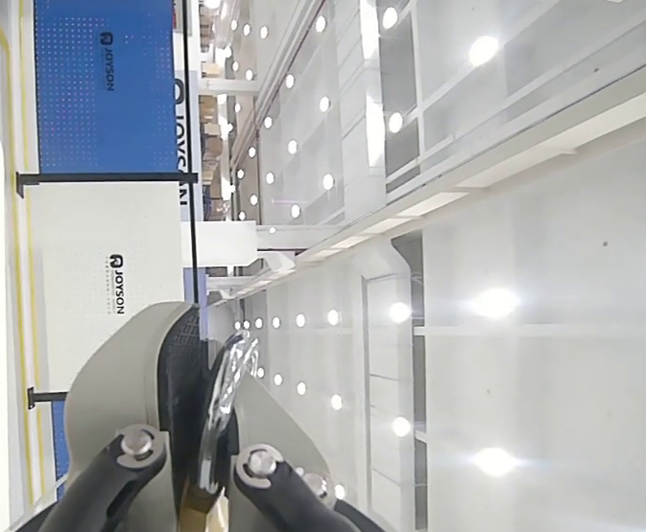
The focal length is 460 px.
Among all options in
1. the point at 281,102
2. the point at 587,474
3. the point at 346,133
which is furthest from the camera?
the point at 281,102

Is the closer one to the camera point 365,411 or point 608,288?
point 608,288

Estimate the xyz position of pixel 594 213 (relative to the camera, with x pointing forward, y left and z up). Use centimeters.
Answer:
(728.1, -362.1, 66.5)

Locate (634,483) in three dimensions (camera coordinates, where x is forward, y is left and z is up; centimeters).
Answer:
(623.2, -396.6, -275.1)

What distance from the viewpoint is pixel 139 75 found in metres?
3.023

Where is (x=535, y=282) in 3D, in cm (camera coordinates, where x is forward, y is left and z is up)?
(763.5, -307.2, -28.3)

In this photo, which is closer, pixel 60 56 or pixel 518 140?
pixel 60 56

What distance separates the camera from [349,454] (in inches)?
348.83

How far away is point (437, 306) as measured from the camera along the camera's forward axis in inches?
336.59

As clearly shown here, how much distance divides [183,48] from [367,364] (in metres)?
6.860

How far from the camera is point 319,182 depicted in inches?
376.06

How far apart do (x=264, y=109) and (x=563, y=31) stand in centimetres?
511.1

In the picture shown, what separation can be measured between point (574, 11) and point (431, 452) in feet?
21.960

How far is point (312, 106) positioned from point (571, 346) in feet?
19.999

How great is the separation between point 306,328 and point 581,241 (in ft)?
16.130

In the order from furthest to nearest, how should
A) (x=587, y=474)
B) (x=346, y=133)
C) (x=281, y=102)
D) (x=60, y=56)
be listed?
(x=281, y=102) > (x=346, y=133) > (x=587, y=474) > (x=60, y=56)

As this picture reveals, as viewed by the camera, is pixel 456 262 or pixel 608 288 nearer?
pixel 608 288

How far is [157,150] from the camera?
3024 millimetres

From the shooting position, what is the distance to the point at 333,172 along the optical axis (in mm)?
9438

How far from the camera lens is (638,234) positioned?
6.845m

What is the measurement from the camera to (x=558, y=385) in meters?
7.113

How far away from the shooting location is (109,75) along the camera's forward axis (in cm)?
296.4

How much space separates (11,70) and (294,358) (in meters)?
8.160
